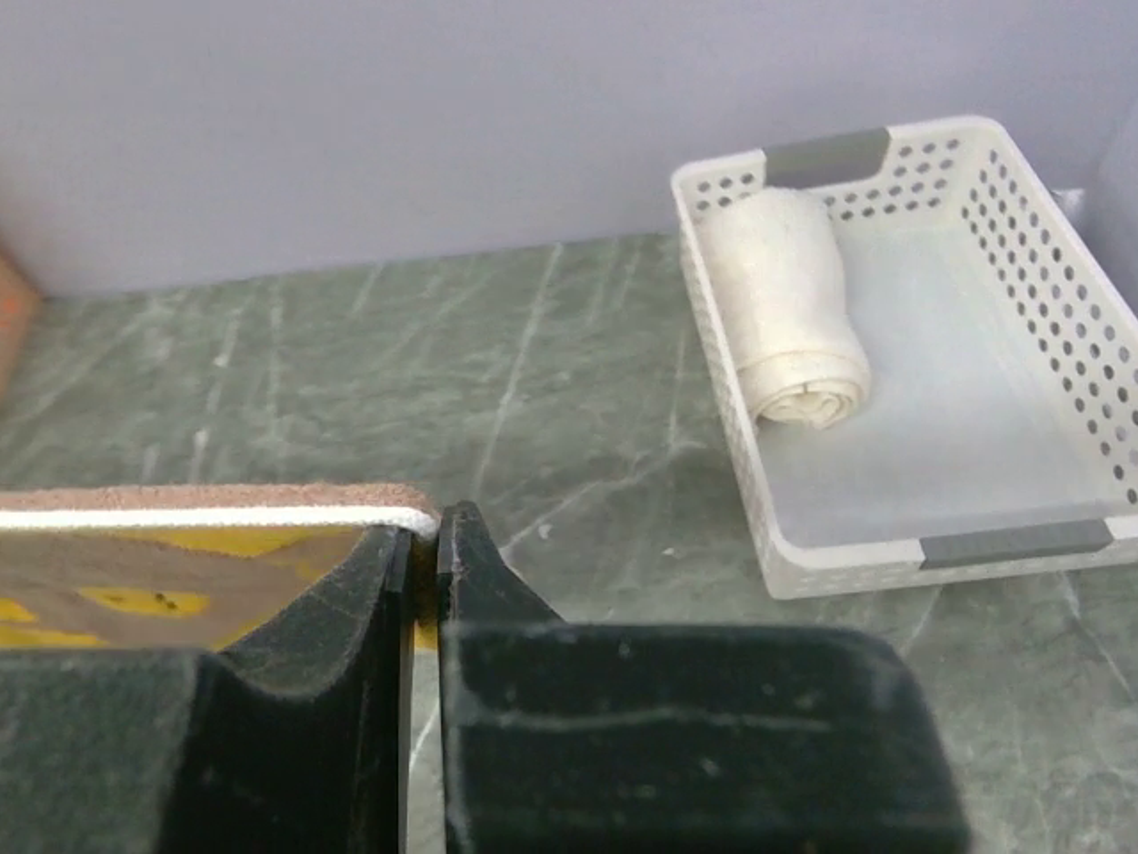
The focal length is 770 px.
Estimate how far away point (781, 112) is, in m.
0.526
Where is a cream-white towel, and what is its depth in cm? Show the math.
Position in the image: (774, 258)
Edge pixels: (724, 328), (843, 294)
Size in the image = √((843 - 724)² + (328 - 294)²) = 124 px
Actual size ≈ 7.7 cm
Distance = focal length × actual size / size in the image = 770 × 7.7 / 124 = 47.8 cm
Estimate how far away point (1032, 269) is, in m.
0.467
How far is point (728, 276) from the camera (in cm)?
49.7
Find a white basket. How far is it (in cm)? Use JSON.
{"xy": [1014, 463], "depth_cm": 44.9}
